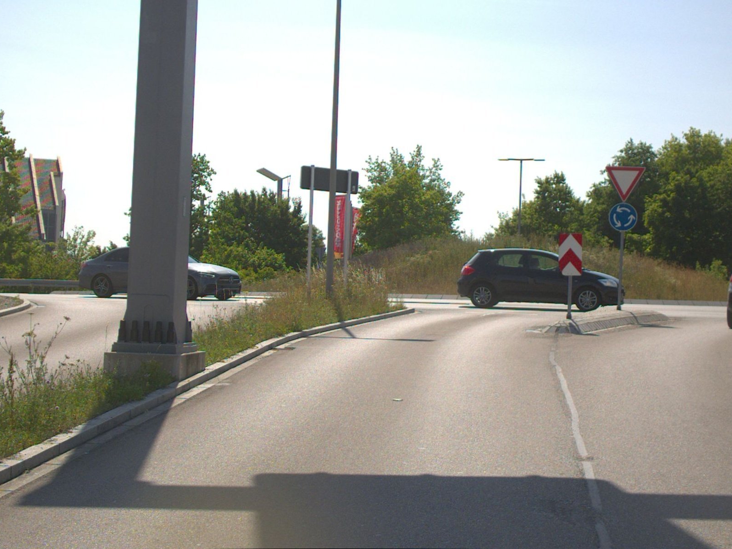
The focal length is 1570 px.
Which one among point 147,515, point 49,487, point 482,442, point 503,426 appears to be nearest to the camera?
point 147,515

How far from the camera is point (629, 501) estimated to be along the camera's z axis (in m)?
9.45

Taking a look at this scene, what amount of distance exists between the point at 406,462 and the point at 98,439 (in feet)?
8.00

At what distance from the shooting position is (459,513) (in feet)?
29.4

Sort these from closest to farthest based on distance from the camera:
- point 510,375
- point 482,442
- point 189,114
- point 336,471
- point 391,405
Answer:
1. point 336,471
2. point 482,442
3. point 391,405
4. point 189,114
5. point 510,375

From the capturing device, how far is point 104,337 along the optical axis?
2382 cm

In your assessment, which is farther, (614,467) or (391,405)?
(391,405)

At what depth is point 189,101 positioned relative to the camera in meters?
16.6

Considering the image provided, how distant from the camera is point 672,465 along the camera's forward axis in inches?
431

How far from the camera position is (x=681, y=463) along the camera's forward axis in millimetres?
11090

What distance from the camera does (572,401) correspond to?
15.1 metres

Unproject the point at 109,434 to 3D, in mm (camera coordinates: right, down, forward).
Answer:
(-1998, 1237, 12164)

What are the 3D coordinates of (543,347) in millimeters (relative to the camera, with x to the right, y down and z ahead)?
(2618, 1061, 23159)

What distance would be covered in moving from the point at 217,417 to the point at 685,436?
156 inches

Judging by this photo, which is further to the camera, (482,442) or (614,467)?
(482,442)

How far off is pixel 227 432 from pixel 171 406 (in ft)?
6.54

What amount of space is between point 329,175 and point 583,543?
26.2m

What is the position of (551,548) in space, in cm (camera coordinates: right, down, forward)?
(94, 137, 794)

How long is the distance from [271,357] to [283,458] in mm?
9187

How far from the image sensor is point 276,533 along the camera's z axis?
8.37m

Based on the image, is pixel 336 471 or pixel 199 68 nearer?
pixel 336 471

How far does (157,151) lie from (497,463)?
22.6ft

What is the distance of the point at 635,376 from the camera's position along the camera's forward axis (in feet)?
59.4
